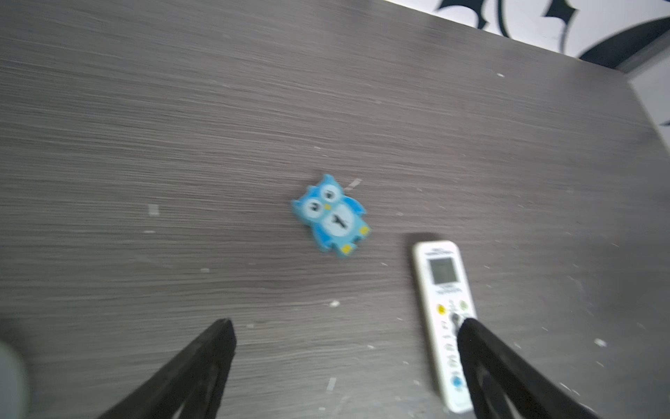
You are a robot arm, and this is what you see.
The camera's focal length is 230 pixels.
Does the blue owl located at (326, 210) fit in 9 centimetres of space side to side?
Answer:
Yes.
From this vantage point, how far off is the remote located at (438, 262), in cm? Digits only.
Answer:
23.3
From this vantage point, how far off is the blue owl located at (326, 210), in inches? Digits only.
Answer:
8.9
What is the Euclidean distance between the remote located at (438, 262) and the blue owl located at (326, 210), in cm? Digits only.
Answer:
12.1
